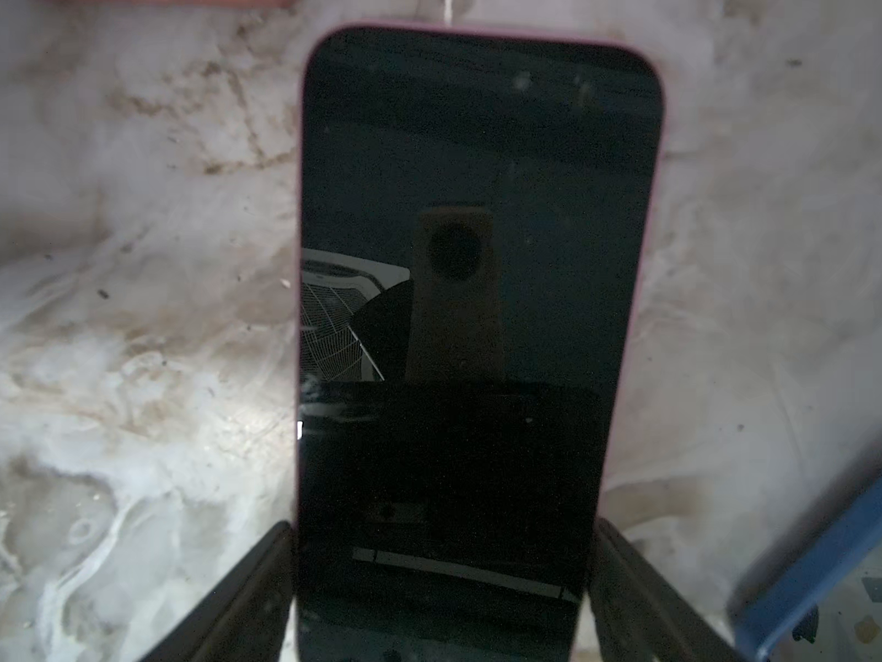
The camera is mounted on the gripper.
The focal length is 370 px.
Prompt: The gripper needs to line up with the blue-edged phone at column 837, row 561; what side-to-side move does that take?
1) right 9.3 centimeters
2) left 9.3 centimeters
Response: 1

